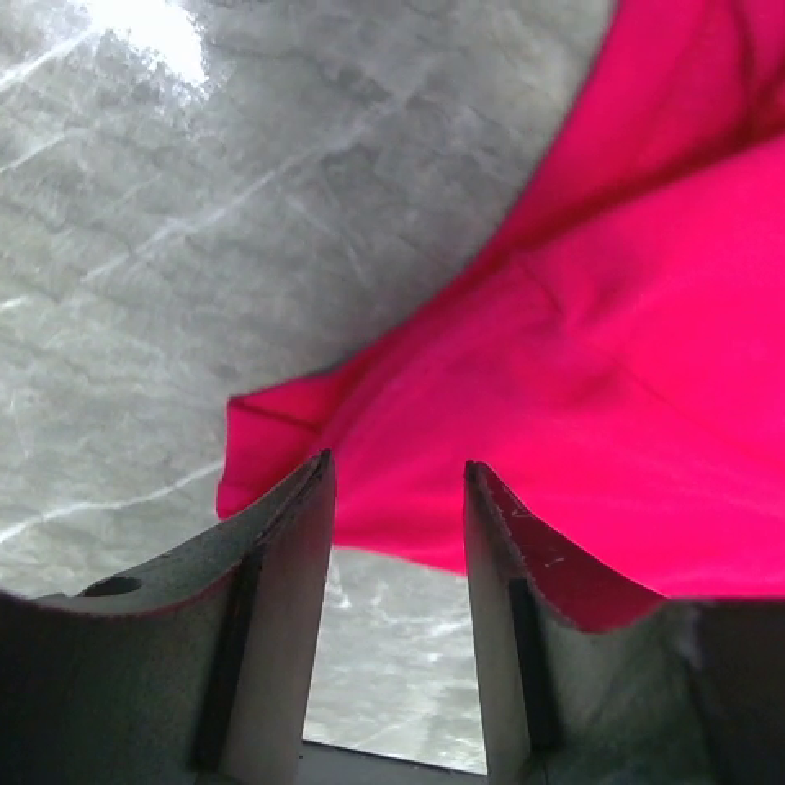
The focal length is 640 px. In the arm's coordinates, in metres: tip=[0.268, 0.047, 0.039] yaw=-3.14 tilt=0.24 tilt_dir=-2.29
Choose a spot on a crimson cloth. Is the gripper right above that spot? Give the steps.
Crimson cloth: at (690, 350)
Going straight down, the gripper lands at: (386, 394)
Error right in the image ≈ 0.082 m
Error up in the image ≈ 0.009 m
Image right, in the arm's axes = (cos(yaw), sin(yaw)) = (cos(-3.14), sin(-3.14)) = (-1.000, -0.002)
Image up, in the arm's axes = (-sin(yaw), cos(yaw)) = (0.002, -1.000)
Move = error right × image right + error up × image up = 0.082 × (-1.000, -0.002) + 0.009 × (0.002, -1.000) = (-0.082, -0.009) m
Goal = tip + move = (0.268, 0.047) + (-0.082, -0.009) = (0.186, 0.038) m
Distance to move = √((-0.082)² + (-0.009)²) = 0.082 m
Lined up (within 0.02 m)? 0.082 ≥ 0.02, so no
